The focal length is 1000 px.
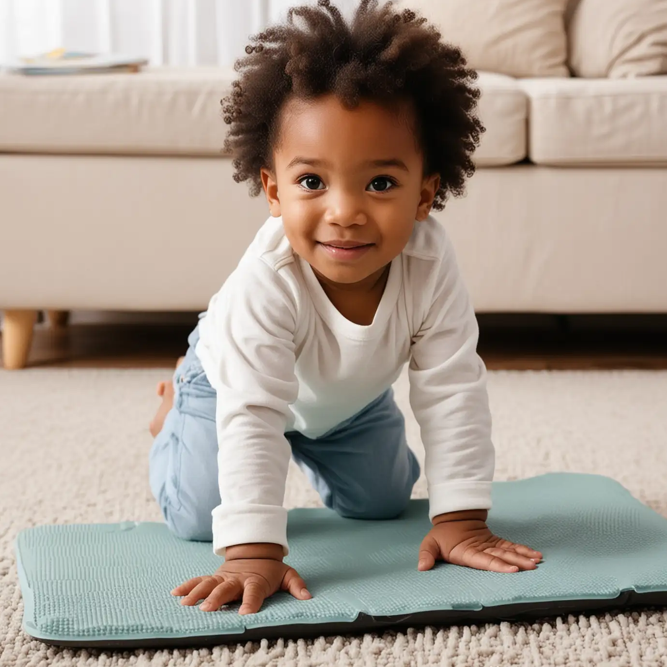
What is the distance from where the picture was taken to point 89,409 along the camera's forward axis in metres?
1.57

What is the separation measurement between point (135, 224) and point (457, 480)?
3.31 feet

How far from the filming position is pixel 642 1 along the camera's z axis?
2008 mm

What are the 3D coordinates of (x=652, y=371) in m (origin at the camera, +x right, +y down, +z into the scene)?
(0.58, 0.07, 1.79)

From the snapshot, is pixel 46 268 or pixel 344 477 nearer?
pixel 344 477

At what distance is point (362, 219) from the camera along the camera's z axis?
2.76ft

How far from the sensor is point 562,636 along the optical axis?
788 mm

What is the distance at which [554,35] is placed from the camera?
2128mm

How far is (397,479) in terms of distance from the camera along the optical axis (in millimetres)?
1086

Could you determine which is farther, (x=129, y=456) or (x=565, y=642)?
(x=129, y=456)

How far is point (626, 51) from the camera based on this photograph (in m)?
2.02

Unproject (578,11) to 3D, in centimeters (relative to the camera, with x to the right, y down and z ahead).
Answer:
(54, -71, 218)

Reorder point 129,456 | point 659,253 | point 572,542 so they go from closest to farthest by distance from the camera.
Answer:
point 572,542 < point 129,456 < point 659,253

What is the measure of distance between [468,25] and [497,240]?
0.64 m

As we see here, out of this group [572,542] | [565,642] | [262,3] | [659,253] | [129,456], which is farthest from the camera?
[262,3]

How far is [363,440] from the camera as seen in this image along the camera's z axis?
3.61 ft

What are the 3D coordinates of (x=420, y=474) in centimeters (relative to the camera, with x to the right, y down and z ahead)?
(11, 17, 123)

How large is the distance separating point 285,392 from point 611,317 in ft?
4.99

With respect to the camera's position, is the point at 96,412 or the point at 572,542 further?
the point at 96,412

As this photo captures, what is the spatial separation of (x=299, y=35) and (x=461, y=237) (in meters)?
0.92

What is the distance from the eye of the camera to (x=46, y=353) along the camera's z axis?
199 centimetres

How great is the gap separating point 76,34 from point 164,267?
101 centimetres

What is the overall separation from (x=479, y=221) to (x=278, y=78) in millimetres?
905
